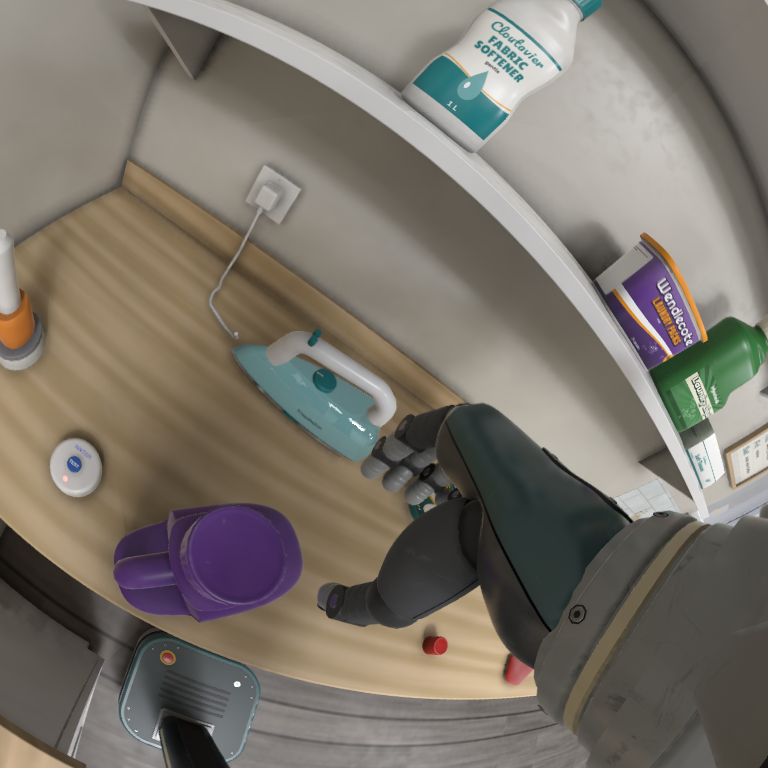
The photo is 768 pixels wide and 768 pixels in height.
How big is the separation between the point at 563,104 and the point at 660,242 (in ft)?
0.933

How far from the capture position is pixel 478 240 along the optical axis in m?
0.528

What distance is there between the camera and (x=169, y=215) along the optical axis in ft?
1.878

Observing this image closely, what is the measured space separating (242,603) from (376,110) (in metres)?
0.367

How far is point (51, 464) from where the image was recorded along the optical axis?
269 millimetres

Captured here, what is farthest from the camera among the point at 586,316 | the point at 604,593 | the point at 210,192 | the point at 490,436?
the point at 210,192

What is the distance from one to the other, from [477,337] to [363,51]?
1.808ft

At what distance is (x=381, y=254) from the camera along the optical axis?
23.00 inches

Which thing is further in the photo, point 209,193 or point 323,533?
point 209,193

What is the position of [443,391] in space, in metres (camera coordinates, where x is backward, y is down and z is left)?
(-0.762, 0.017, -0.132)

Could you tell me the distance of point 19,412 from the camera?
272mm

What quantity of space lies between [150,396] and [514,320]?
62.7cm

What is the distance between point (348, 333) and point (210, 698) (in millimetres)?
1104

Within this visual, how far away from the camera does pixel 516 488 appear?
83mm

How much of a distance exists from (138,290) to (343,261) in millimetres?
374

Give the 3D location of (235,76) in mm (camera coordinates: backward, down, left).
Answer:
(-379, -512, 247)

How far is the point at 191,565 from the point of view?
13.9 cm

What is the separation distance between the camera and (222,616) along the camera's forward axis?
19.5cm

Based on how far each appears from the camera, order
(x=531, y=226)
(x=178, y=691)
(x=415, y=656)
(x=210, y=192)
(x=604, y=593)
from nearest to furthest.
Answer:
1. (x=604, y=593)
2. (x=531, y=226)
3. (x=415, y=656)
4. (x=210, y=192)
5. (x=178, y=691)

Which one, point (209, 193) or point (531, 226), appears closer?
point (531, 226)

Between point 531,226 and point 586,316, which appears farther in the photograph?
point 586,316

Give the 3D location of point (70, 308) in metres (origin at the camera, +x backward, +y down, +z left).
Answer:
(-0.376, -0.117, 0.488)

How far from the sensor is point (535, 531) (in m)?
0.070
